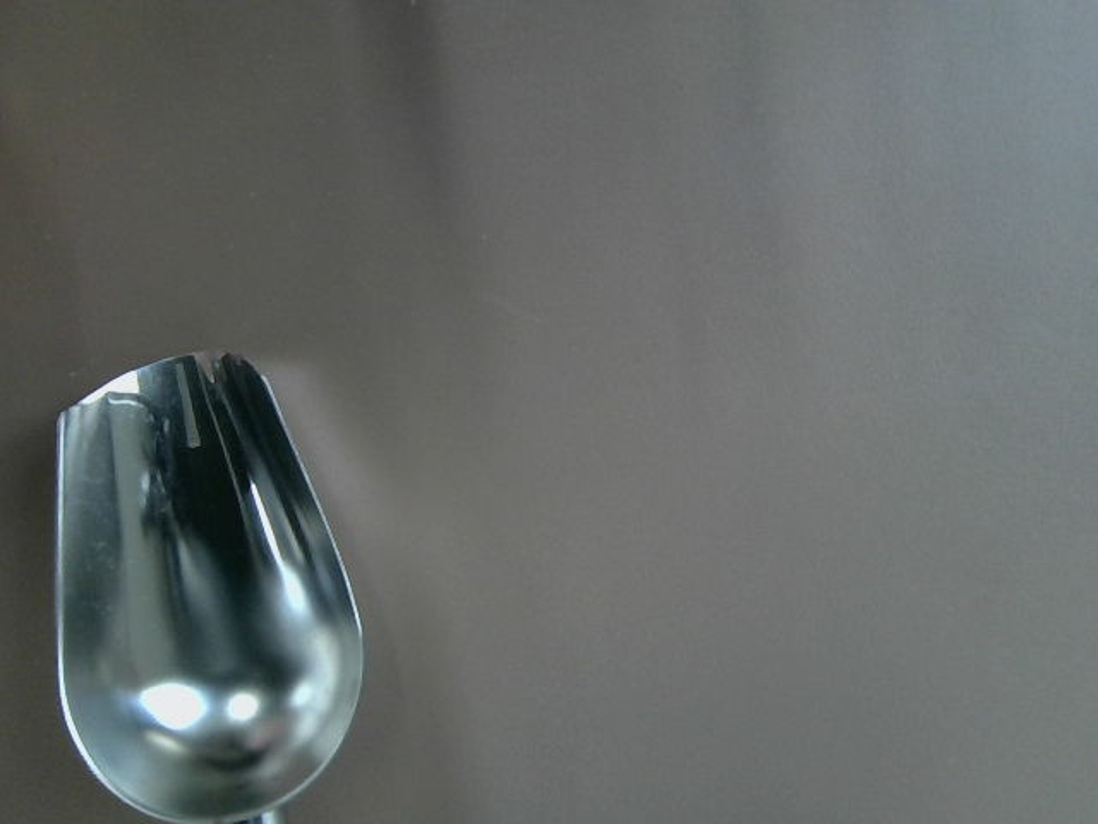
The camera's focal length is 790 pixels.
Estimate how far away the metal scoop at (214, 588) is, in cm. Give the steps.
Actual span ≈ 9.3 cm
Edges: (57, 588), (349, 588)
Span in pixels = 349 − 57 = 292 px
Distance = focal length × actual span ÷ span in pixels = 790 × 9.3 ÷ 292 = 25.2 cm
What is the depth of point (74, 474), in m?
0.26
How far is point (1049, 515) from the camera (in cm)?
29.1
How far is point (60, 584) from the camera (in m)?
0.25
